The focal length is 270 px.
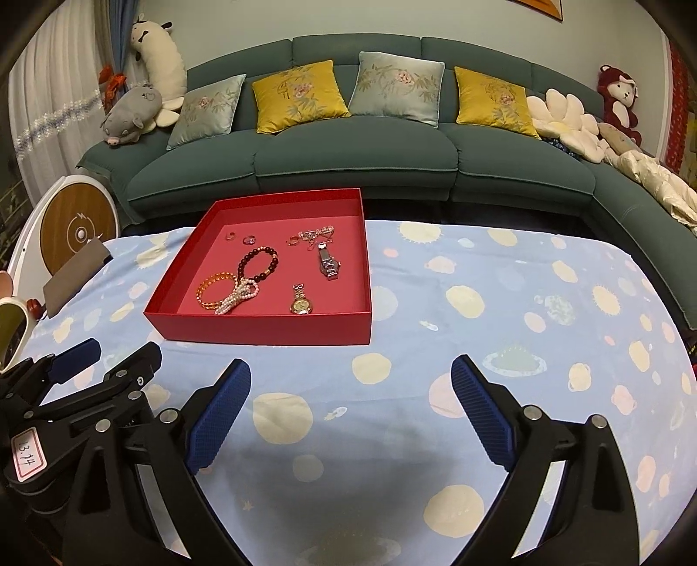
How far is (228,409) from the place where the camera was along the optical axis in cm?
8.8

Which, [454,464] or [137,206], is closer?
[454,464]

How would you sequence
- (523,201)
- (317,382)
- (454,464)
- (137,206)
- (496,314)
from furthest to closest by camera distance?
(137,206) → (523,201) → (496,314) → (317,382) → (454,464)

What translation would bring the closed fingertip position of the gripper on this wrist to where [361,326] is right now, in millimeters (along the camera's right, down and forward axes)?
(10, 2, 99)

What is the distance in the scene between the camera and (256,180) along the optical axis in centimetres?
86.7

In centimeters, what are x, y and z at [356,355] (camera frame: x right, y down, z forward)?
(0.7, 6.8, 24.1)

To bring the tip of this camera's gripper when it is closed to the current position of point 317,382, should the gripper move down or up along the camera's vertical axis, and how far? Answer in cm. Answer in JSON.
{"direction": "down", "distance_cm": 5.2}

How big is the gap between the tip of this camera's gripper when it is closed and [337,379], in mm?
109

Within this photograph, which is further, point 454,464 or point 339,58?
point 339,58

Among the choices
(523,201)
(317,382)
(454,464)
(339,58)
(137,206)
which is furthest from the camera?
(339,58)

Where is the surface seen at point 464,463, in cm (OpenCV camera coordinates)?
(9.0, 14.2, 16.0)

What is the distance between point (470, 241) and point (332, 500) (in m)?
0.36

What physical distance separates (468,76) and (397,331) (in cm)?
138.1

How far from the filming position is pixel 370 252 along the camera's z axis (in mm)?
350

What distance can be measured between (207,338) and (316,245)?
0.19 m

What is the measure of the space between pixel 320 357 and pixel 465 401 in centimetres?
16.5

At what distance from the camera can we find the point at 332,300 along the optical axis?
0.29 meters

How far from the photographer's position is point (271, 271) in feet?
1.08

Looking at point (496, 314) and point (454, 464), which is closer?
point (454, 464)

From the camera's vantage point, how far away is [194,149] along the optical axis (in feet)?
3.05

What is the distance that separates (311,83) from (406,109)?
45.4cm

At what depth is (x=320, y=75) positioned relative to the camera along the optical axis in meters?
0.99

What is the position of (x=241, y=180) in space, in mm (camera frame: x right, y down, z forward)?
(-381, -364, 856)

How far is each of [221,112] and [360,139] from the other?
2.486 feet

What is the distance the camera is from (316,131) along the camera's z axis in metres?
0.90

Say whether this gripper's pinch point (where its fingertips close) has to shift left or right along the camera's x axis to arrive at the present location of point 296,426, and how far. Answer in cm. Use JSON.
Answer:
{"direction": "left", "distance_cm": 4.4}

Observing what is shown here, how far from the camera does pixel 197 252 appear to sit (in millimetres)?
339
